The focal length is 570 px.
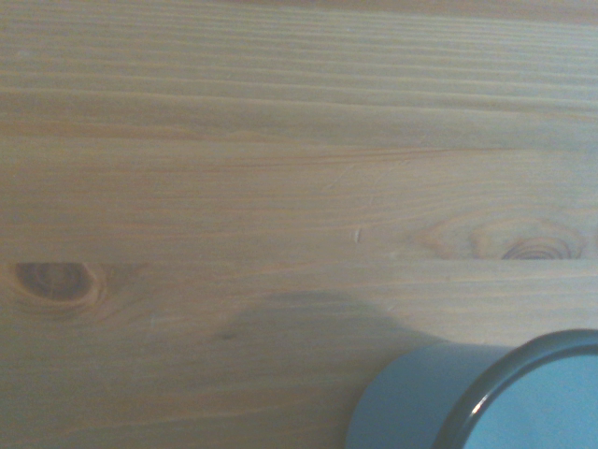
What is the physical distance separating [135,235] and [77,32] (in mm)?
78

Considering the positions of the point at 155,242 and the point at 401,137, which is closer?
the point at 155,242

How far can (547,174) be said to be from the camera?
9.03 inches

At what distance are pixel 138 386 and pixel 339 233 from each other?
0.285 feet

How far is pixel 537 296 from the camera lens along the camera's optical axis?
0.218 metres

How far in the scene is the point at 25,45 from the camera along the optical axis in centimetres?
20.4

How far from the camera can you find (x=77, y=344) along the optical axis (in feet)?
0.613

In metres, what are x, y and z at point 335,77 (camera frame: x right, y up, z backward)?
(0.014, 0.058, -0.222)

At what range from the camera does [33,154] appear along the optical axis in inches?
7.74

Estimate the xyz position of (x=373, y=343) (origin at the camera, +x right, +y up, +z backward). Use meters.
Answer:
(0.027, -0.043, -0.204)

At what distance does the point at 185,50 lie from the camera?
0.214 m

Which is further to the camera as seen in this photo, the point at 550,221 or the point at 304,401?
the point at 550,221

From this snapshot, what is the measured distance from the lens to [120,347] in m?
0.189

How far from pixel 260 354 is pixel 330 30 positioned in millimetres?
128

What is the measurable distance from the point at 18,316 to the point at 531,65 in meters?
0.217

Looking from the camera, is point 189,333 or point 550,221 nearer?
point 189,333

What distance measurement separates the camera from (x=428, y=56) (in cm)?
23.1

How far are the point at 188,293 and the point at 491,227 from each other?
0.117m

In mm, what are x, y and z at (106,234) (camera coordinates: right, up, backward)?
(-66, -3, -195)

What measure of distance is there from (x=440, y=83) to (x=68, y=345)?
0.169 m

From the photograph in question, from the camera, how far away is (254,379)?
19.4cm
